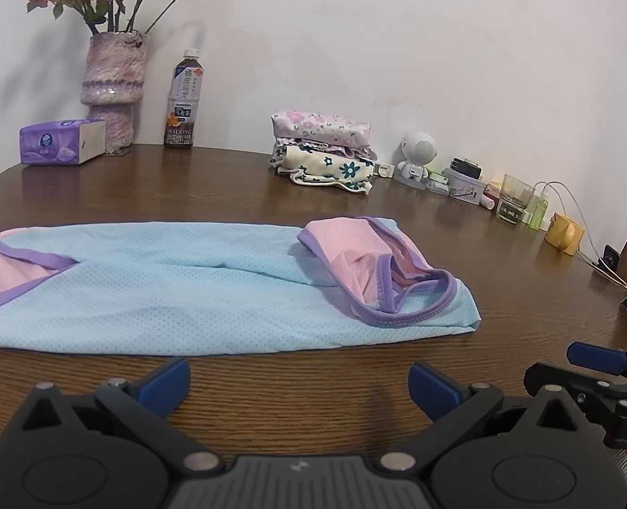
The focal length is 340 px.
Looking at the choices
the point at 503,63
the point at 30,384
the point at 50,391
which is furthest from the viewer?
the point at 503,63

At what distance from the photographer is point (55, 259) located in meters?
0.186

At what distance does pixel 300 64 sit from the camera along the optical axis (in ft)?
2.135

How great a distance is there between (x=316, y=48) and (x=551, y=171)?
829 mm

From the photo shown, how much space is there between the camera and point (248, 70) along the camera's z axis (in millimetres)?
636

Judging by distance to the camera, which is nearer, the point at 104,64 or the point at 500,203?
the point at 104,64

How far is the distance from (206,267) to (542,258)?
0.588 metres

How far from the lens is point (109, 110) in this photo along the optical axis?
512 mm

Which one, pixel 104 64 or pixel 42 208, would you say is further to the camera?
pixel 104 64

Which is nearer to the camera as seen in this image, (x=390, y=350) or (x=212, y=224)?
(x=390, y=350)

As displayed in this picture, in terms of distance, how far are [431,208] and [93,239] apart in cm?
53.9

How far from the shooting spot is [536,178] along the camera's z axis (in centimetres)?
88.4

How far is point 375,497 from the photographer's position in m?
0.047

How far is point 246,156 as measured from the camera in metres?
0.648

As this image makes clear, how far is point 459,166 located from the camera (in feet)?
2.582

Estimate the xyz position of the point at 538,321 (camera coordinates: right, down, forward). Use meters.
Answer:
(0.240, 0.065, 0.291)

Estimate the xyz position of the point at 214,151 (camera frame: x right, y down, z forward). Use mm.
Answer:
(-198, -213, 638)

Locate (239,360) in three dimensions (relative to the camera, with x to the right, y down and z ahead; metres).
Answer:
(-0.039, 0.056, 0.169)

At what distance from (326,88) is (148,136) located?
0.409m

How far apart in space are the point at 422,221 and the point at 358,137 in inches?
6.48

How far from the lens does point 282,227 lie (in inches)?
11.87

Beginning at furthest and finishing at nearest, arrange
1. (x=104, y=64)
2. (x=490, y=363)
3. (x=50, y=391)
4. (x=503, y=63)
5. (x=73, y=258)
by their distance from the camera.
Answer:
1. (x=503, y=63)
2. (x=104, y=64)
3. (x=490, y=363)
4. (x=73, y=258)
5. (x=50, y=391)

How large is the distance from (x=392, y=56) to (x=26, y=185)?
76.3 cm
